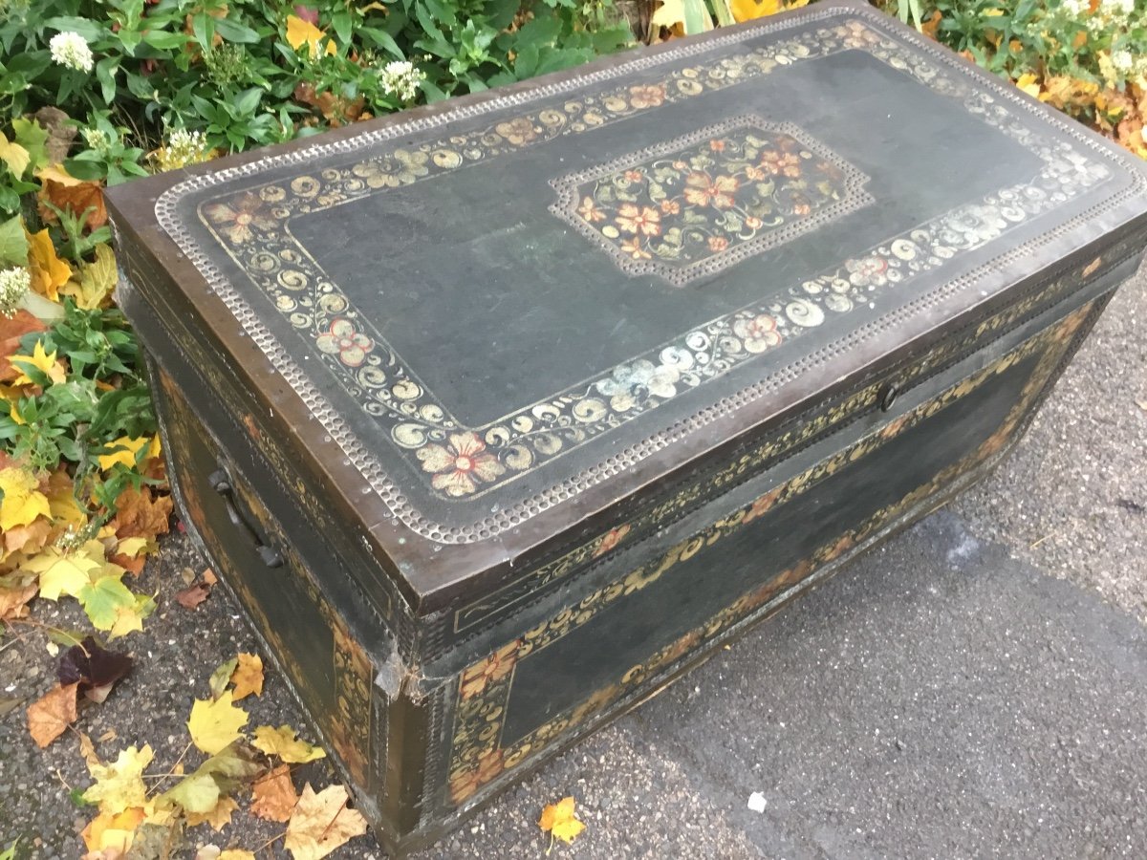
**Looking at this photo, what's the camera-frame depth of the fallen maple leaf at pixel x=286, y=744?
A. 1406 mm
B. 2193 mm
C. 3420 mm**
A

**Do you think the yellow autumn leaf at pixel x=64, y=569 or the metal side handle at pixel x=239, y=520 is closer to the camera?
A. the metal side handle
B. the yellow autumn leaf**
A

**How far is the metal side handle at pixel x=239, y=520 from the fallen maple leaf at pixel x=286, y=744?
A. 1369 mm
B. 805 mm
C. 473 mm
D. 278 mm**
D

